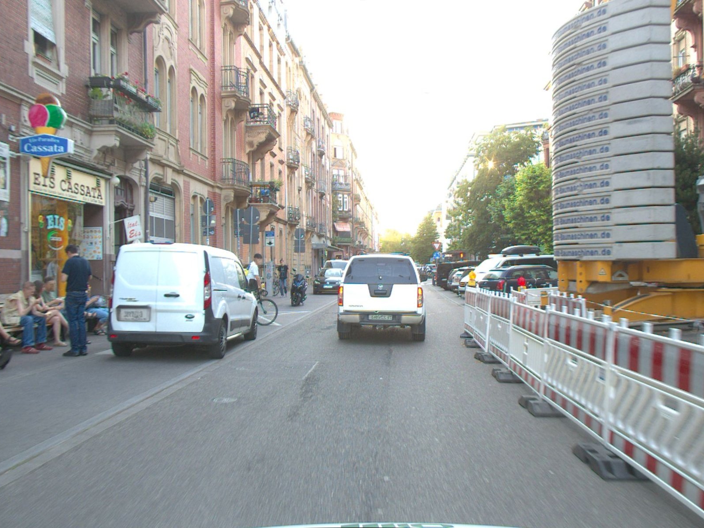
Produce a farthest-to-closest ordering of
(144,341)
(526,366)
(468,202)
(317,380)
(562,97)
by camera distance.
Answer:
(468,202) > (562,97) > (144,341) > (317,380) > (526,366)

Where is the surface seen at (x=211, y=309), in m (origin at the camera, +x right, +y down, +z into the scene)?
(-2.21, 0.69, 11.19)

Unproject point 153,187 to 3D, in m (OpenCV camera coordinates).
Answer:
(-6.19, -2.28, 22.17)

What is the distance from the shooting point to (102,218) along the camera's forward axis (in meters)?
17.3

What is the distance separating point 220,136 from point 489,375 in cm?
2039

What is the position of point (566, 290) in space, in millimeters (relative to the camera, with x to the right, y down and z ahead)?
(3980, 461, 13170)

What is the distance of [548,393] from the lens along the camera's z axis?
7.71 metres

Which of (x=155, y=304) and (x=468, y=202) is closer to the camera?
(x=155, y=304)

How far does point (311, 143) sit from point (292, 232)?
12639 millimetres

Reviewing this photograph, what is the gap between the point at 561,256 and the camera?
13.1m

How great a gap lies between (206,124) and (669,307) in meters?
19.0

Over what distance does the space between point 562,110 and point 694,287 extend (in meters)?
3.81

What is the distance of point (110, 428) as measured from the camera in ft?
22.1

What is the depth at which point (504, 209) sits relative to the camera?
5452 centimetres

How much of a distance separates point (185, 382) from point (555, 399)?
477 cm

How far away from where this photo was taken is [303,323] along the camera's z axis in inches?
757

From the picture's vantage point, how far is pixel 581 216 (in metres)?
12.3

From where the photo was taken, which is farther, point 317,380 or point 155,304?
point 155,304

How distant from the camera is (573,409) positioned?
684 centimetres

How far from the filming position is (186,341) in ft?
36.1

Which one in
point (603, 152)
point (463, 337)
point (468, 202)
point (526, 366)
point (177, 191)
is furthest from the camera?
point (468, 202)

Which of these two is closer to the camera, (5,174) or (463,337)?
(5,174)

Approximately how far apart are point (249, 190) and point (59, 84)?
48.1ft
